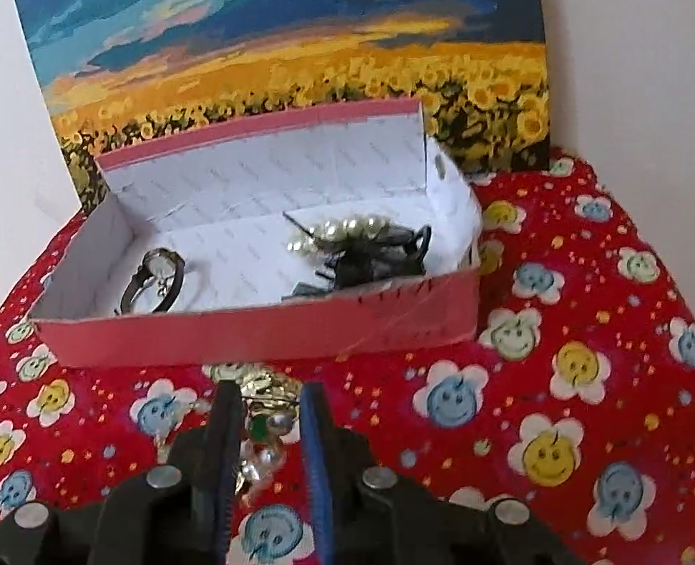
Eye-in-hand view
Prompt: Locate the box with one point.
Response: (267, 331)

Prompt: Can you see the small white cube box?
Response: no

